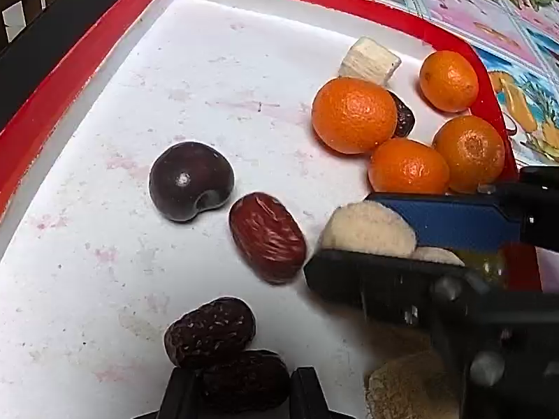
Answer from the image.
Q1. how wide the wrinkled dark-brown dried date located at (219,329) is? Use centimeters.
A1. 1.7 centimeters

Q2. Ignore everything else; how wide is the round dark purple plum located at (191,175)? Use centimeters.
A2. 3.0 centimeters

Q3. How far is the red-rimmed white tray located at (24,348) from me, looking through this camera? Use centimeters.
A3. 12.7 centimeters

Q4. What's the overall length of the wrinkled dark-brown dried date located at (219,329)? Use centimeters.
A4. 2.8 centimeters

